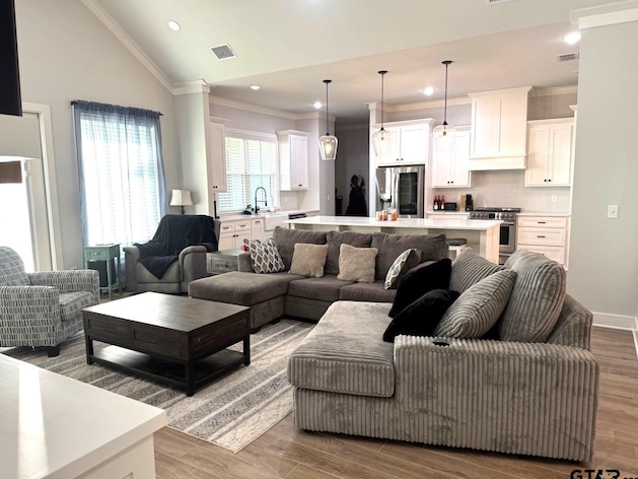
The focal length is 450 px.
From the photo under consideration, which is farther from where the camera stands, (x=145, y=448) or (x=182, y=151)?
(x=182, y=151)

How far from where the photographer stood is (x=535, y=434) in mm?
2189

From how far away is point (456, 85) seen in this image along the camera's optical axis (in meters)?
6.78

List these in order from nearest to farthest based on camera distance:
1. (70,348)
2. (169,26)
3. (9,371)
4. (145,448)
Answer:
(145,448) < (9,371) < (70,348) < (169,26)

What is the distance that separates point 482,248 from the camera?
16.7ft

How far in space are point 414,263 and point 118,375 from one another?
254 centimetres

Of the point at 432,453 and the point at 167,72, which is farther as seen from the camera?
the point at 167,72

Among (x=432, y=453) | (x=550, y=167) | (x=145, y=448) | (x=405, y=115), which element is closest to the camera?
(x=145, y=448)

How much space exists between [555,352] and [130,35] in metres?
6.36

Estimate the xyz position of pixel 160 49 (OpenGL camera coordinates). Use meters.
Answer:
(-2.19, 2.63, -6.16)

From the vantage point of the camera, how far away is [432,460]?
88.7 inches

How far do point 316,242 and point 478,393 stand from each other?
9.27 feet

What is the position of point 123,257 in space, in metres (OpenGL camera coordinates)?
(-2.70, -0.24, -6.15)

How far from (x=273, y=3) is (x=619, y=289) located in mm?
4535

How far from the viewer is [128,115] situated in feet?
20.1

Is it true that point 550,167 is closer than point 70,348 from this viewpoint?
No

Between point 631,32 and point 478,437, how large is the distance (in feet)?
12.6

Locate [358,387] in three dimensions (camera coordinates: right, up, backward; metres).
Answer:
(0.21, -0.78, -2.35)

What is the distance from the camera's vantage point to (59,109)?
541cm

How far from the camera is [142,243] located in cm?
633

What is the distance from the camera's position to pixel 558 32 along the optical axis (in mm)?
4450

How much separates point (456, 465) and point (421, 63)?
4708mm

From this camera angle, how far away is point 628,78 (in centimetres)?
401
